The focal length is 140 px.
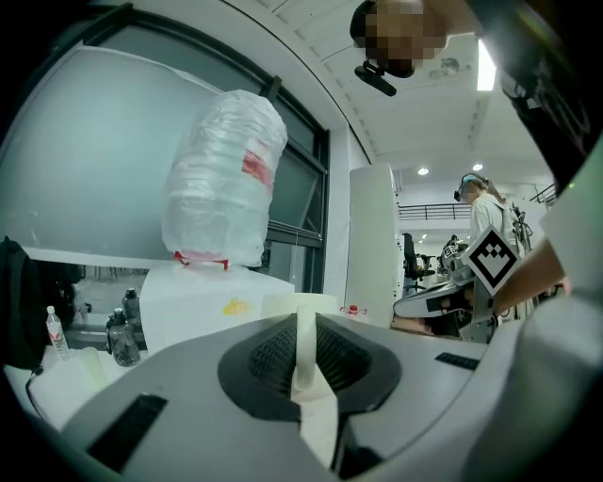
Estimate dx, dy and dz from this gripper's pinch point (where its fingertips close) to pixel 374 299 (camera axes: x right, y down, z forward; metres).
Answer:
(0.637, 0.474, 1.042)

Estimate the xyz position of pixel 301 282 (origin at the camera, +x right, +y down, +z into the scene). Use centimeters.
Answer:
(-1.1, 48.0, 160.7)

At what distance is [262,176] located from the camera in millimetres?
295

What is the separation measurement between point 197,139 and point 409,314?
49.5 centimetres

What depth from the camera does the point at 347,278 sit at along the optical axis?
1.33 meters

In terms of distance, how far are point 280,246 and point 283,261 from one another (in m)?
0.16

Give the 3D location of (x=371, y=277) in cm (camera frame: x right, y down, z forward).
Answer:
(62.3, 32.4, 119.6)

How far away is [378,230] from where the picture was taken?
1210 millimetres

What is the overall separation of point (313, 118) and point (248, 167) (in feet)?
6.32

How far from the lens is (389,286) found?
43.13 inches

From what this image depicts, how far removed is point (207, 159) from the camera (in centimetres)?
20.7

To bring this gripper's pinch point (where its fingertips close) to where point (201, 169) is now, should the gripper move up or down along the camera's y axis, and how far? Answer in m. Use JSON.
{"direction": "up", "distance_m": 0.180}

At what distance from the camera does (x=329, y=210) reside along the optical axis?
60.48 inches

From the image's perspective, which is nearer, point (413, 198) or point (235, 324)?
point (235, 324)

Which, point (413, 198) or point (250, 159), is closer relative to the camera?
point (250, 159)

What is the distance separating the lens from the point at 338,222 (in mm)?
1454

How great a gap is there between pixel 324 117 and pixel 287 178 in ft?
3.57

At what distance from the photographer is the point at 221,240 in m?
0.22

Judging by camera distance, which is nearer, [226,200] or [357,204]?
[226,200]

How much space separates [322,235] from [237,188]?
131.9 centimetres

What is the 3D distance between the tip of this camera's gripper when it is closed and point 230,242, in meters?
0.19

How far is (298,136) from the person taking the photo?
4.777 feet

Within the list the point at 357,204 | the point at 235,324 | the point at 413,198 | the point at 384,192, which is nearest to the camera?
the point at 235,324

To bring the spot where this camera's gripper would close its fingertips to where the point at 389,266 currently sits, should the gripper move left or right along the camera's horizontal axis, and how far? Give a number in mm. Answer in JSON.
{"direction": "right", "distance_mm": 745}

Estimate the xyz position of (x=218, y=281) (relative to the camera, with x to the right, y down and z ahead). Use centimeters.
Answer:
(-15.3, 7.1, 22.9)

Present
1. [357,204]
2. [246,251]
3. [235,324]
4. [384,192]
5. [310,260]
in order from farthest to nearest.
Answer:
1. [310,260]
2. [357,204]
3. [384,192]
4. [246,251]
5. [235,324]

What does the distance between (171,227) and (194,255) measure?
0.238ft
